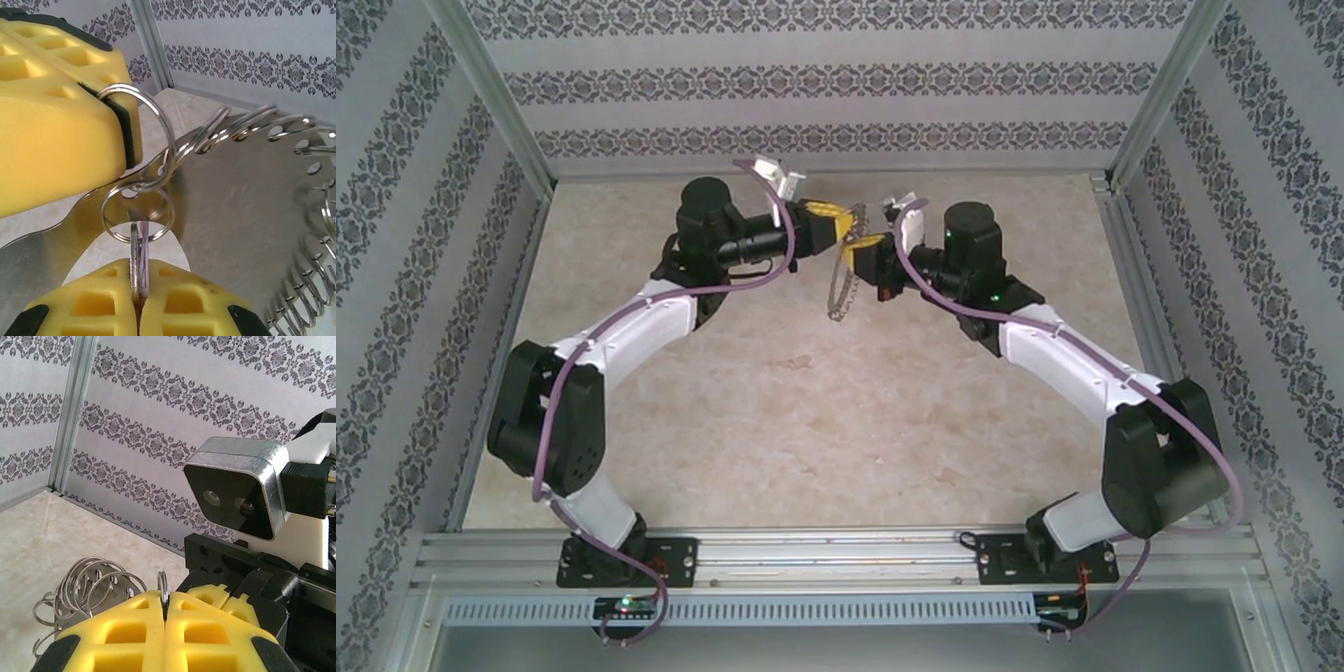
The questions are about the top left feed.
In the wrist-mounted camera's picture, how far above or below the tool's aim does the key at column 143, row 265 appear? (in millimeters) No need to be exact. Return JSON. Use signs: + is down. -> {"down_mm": -17}
